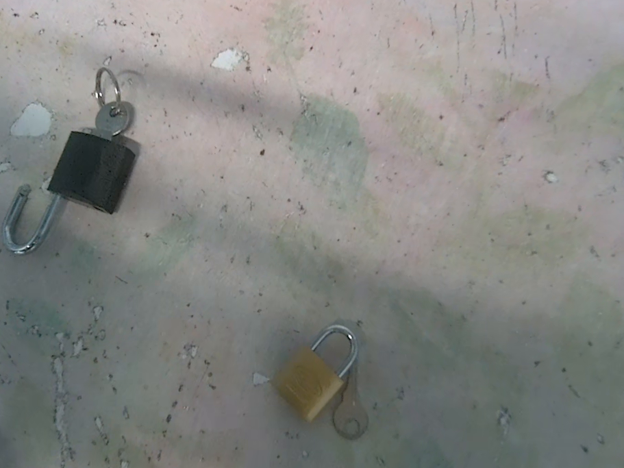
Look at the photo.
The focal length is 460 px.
The black padlock @ (94,166) never gets reached by a sideways scan starting at the image centre if the scan goes which way, left or right?
=> right
Suppose the lens faces south horizontally: is the black padlock @ (94,166) more to the east or west of the image centre?
=> east
